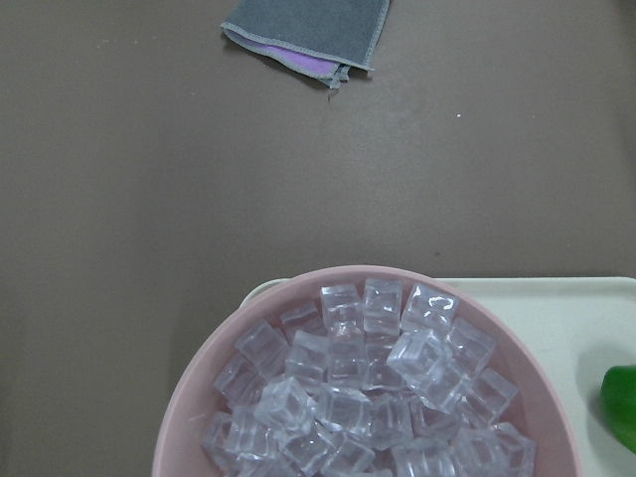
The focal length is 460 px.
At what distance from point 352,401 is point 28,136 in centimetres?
34.3

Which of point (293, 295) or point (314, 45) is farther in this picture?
point (314, 45)

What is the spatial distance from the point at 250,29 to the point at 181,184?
15.3 centimetres

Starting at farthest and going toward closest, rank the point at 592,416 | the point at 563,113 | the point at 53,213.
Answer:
the point at 563,113, the point at 53,213, the point at 592,416

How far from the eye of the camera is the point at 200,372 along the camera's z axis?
0.775ft

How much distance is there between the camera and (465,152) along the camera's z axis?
378 millimetres

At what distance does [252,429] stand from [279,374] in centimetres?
3.1

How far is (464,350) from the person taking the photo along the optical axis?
9.63 inches

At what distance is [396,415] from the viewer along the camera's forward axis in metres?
0.25

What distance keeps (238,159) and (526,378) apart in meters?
0.26

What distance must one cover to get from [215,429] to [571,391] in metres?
0.24

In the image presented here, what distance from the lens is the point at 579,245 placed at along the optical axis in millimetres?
353

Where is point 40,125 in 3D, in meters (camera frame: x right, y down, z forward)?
(-0.236, -0.094, 0.388)

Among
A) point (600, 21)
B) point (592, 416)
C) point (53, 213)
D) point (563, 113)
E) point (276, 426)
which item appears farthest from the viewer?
point (600, 21)

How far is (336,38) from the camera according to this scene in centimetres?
40.4

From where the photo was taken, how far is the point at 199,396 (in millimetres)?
245

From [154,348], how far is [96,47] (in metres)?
0.28

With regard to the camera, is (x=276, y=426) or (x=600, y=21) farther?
(x=600, y=21)

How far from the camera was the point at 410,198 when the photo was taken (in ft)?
1.20

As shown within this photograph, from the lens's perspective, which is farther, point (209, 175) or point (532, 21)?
point (532, 21)

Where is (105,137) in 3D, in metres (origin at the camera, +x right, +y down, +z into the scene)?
(-0.179, -0.083, 0.384)

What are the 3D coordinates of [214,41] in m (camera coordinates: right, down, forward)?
(-0.095, -0.176, 0.413)

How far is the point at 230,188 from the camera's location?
1.214 ft
